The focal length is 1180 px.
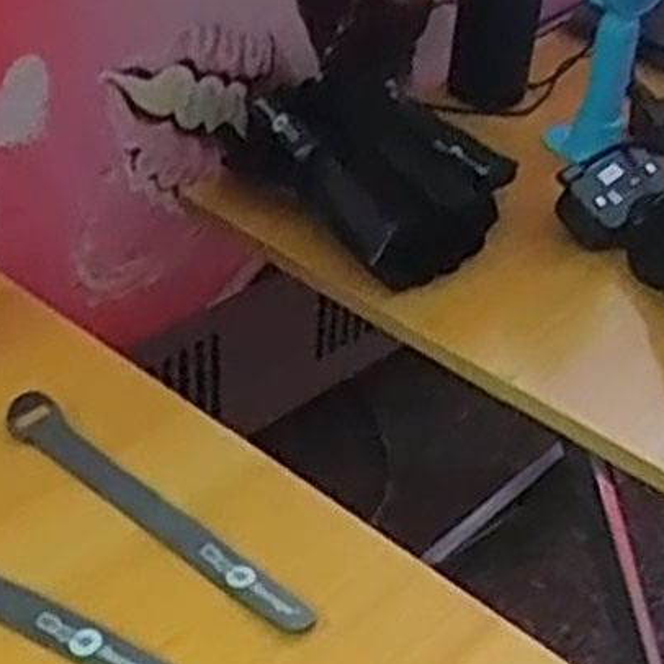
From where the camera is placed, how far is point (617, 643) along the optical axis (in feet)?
3.866

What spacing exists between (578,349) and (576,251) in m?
0.109

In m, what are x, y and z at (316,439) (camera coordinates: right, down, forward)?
(-0.019, 0.132, 1.449)

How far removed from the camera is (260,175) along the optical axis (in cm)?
84.3

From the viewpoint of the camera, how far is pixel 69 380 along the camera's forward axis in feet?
2.017

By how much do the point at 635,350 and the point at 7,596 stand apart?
0.523m

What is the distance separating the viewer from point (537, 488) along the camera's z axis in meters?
1.191

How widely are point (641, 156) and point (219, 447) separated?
1.464 feet

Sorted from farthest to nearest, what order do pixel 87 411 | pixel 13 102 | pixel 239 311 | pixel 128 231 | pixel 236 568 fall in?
pixel 239 311, pixel 128 231, pixel 13 102, pixel 87 411, pixel 236 568

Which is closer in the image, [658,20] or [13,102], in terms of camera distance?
[13,102]

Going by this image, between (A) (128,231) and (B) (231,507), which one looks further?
(A) (128,231)

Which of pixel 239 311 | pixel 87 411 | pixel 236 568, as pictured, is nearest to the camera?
pixel 236 568

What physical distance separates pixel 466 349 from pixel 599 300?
19.6 cm

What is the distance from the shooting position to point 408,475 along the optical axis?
4.661 ft

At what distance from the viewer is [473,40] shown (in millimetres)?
1000

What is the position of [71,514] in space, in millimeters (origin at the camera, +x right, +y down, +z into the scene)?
(-121, 85, 555)

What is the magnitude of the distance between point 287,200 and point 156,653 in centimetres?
40.0

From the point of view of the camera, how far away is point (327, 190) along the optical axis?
31.47 inches

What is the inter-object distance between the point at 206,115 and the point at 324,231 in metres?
0.194

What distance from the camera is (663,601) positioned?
4.277 ft

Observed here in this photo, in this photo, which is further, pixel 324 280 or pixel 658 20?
pixel 658 20

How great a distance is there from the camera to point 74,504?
0.559 meters

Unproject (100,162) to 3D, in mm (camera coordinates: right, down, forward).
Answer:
(-165, -121, 867)
